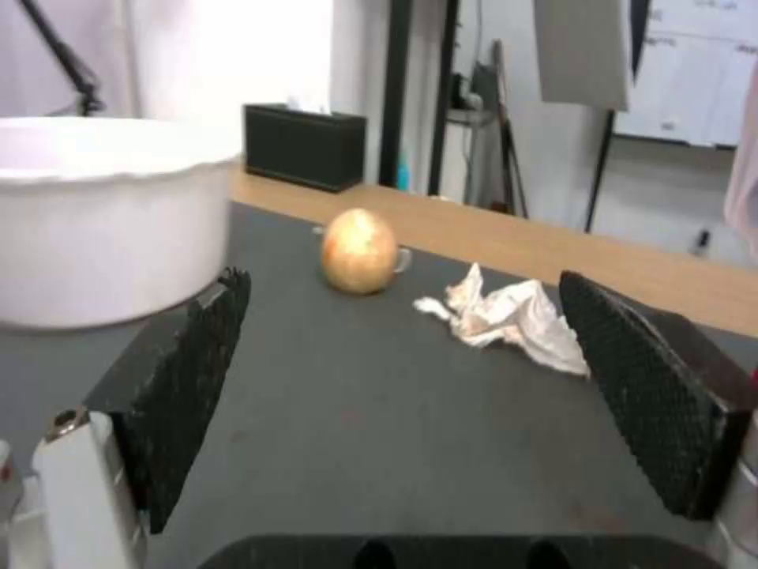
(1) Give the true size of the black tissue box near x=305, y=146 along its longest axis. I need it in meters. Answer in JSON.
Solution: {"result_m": 0.229}
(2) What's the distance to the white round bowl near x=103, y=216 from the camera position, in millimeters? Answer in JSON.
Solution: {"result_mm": 261}
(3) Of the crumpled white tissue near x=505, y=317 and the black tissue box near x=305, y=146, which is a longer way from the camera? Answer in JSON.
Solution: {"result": "black tissue box"}
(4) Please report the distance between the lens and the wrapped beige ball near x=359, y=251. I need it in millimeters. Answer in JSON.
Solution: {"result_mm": 362}
